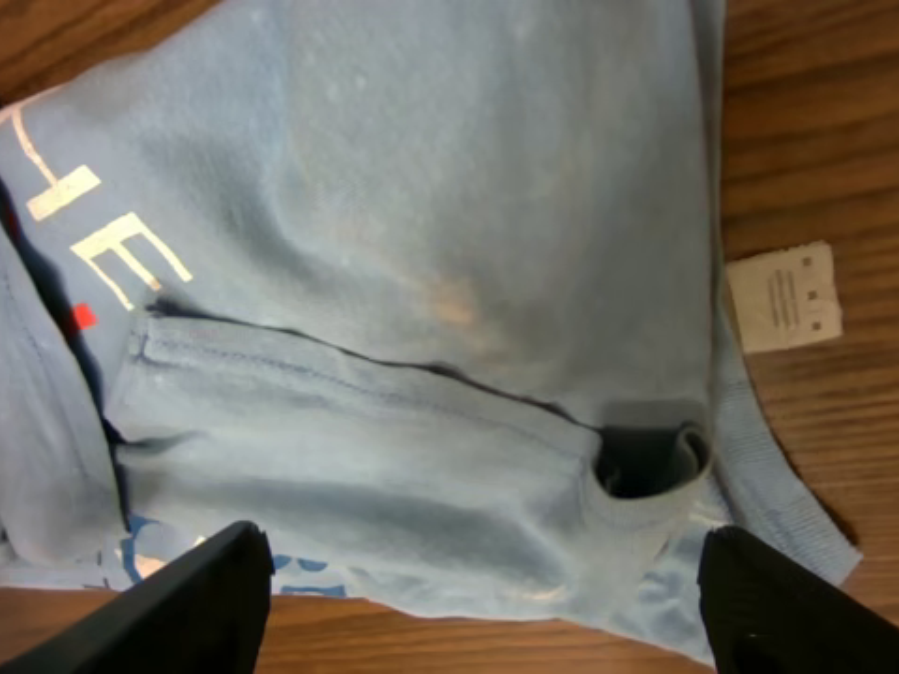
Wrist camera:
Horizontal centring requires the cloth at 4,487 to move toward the right.
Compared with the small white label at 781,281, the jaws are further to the left in the image.
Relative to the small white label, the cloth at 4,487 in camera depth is farther.
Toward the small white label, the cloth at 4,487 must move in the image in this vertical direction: up.
